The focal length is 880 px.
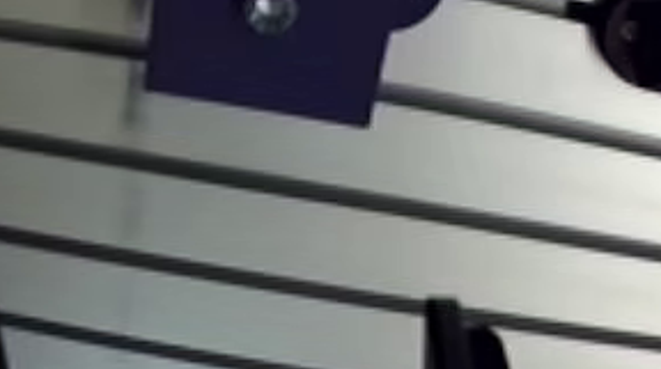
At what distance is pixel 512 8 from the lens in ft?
1.097

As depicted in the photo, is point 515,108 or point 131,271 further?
point 131,271

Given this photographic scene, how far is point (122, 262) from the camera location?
0.398m

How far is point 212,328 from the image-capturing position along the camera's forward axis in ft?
1.345

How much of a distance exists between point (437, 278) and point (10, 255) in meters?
0.199

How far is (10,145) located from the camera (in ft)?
1.221

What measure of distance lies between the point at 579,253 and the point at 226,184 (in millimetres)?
159

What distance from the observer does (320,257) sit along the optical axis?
390mm

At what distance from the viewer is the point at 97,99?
359 mm

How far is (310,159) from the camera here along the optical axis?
36.8 centimetres

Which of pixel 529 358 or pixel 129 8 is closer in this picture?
pixel 129 8

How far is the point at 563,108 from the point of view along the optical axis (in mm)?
352

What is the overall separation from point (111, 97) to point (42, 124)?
3.5 cm

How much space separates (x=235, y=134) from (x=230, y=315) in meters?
0.093

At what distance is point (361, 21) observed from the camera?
0.267m

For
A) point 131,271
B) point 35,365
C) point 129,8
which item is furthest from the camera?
point 35,365

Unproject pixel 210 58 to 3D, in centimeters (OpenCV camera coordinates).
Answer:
(-3.8, -4.0, 27.4)

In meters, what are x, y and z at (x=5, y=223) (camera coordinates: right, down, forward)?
(-0.150, 0.017, 0.388)

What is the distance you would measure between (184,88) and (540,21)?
14.5cm

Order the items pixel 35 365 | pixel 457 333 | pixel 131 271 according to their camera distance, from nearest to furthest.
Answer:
pixel 457 333 → pixel 131 271 → pixel 35 365

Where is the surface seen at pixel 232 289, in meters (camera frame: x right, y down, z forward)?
(-0.045, 0.048, 0.401)

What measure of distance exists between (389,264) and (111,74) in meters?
0.146
